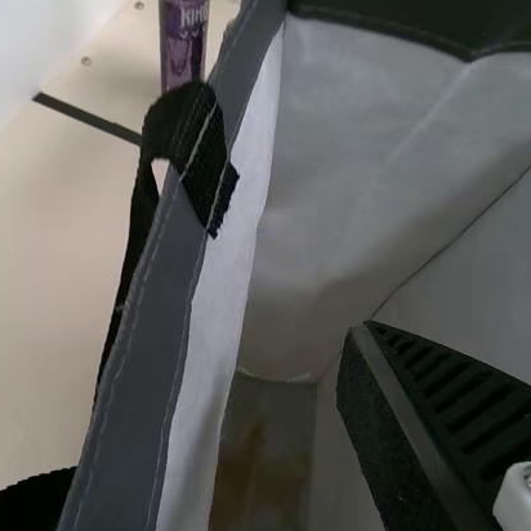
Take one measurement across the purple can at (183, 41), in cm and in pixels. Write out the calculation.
True span ≈ 5.2 cm
Endpoints: (160, 41), (205, 41)
Span in the image = 205 − 160 = 45 px
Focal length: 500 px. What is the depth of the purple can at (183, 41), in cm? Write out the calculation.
Distance = focal length × true span ÷ span in the image = 500 × 5.2 ÷ 45 = 57.8 cm
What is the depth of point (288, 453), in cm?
47.3
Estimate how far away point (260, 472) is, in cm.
46.5
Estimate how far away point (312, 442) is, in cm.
47.7
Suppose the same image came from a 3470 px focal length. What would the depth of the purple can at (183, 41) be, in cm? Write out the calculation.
Distance = focal length × true span ÷ span in the image = 3470 × 5.2 ÷ 45 = 401.0 cm
